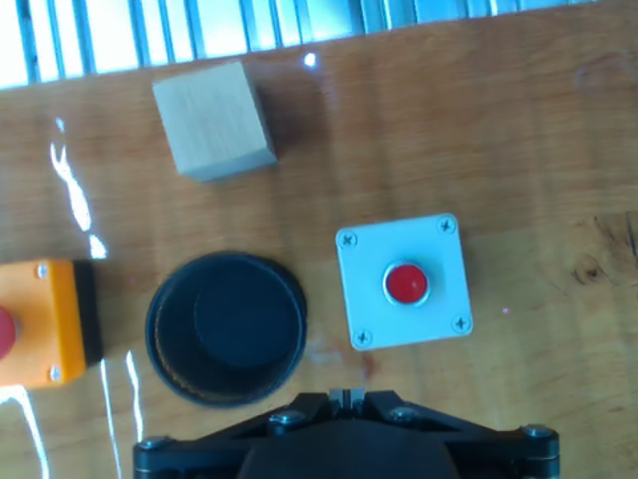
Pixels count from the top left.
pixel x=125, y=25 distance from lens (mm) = 446
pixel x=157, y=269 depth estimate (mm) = 440
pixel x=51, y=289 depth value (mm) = 379
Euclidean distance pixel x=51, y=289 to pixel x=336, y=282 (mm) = 185
